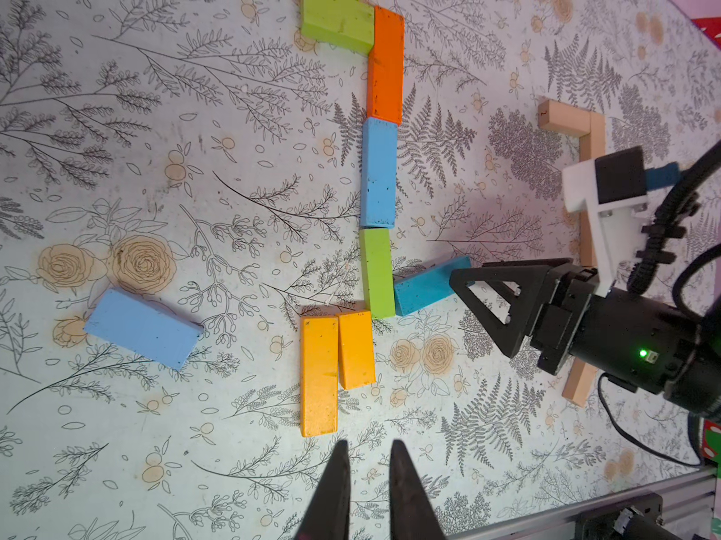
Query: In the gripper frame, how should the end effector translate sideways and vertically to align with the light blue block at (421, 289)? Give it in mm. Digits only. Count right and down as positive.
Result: (45, 46)
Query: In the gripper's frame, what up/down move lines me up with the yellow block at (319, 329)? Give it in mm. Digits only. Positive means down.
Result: 55
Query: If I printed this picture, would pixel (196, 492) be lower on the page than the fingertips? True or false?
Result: true
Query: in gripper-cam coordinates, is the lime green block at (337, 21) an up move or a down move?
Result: up
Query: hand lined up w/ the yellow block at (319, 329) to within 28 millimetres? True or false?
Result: false
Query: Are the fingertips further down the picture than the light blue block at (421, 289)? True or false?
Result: true
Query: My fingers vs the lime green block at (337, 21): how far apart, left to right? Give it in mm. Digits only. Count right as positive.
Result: -28
